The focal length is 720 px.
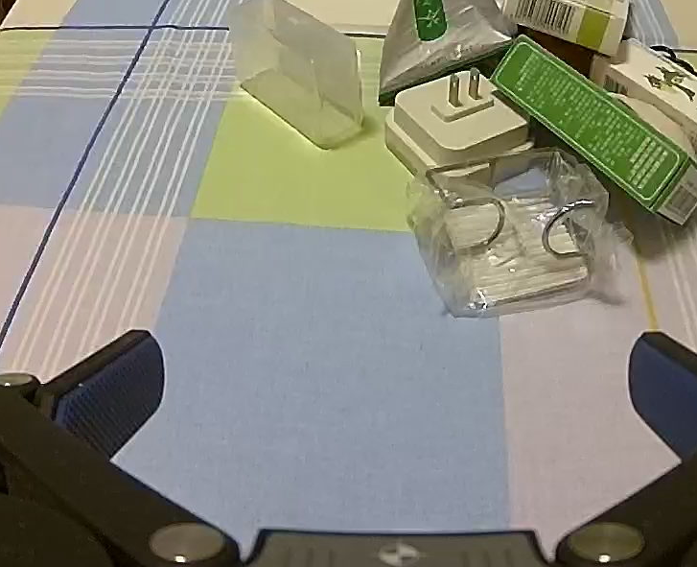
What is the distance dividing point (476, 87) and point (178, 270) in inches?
6.88

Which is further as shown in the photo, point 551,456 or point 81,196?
point 81,196

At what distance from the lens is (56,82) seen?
42.7 cm

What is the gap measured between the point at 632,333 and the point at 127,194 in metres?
0.259

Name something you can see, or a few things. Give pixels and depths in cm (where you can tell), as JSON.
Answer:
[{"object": "white-and-green box", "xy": [570, 1], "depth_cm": 37.0}, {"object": "white plug adapter", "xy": [460, 126], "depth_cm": 34.8}, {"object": "green box", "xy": [604, 126], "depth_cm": 31.2}, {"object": "clear plastic case", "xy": [302, 68]}, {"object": "silver pouch", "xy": [455, 1], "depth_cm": 39.9}]

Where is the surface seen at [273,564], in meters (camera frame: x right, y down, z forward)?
(-0.007, 0.026, 0.062)

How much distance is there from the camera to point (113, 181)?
0.370 meters

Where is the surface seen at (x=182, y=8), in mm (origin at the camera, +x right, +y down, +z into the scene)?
(-122, -193, 477)

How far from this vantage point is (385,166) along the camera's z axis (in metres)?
0.372

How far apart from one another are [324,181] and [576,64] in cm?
17.3

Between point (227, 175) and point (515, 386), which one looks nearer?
point (515, 386)

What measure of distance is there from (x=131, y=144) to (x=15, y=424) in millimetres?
328

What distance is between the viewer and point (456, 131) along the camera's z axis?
0.347 metres

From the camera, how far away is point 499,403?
0.284 metres

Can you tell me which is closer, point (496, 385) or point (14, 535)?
point (14, 535)

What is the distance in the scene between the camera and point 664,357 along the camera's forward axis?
12.3 centimetres

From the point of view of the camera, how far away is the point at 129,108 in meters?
0.409

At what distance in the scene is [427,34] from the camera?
0.402 m
